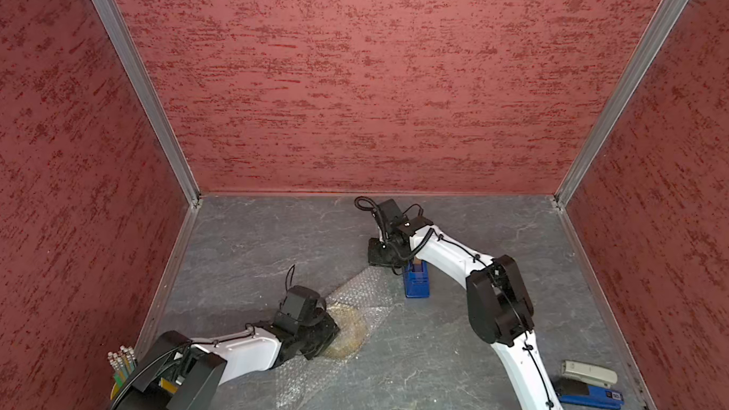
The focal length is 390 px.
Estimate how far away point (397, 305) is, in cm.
98.6
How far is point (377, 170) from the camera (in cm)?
118.6
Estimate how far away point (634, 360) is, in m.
0.95
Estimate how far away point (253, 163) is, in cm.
117.3
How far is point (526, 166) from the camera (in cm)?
117.7
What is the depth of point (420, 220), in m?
0.82
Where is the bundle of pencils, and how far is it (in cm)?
(122, 361), 71.5 cm
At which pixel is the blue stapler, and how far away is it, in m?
(597, 397), 0.819 m
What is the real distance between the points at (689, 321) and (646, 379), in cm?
20.7
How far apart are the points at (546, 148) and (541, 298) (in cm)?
43.9
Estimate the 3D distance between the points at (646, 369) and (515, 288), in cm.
55.1
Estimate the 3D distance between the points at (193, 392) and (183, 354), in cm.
6.9
